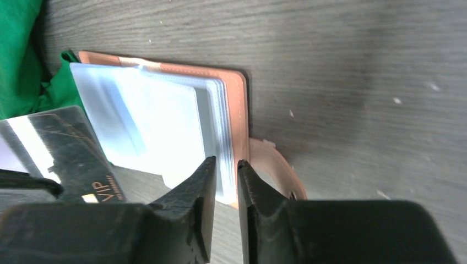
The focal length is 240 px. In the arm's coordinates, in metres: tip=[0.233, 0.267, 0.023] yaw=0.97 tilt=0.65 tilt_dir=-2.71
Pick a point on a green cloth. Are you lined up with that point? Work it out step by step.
Green cloth: pixel (31, 94)
Where the gripper would land if lowered straight down: (227, 162)
Gap right in the picture ≈ -0.226 m
Gap up in the picture ≈ 0.002 m
Picture right, in the arm's axes = (cos(yaw), sin(yaw)) = (cos(0.97), sin(0.97)) = (0.565, 0.825)
Picture up, in the arm's axes = (-sin(yaw), cos(yaw)) = (-0.825, 0.565)
Move = gap right × picture right + gap up × picture up = -0.226 × (0.565, 0.825) + 0.002 × (-0.825, 0.565) = (-0.129, -0.185) m
New position = tip + move = (0.233, 0.267) + (-0.129, -0.185) = (0.104, 0.082) m
Length of the move = √((-0.129)² + (-0.185)²) = 0.226 m
Lined up (within 0.02 m)? 0.226 ≥ 0.02, so no
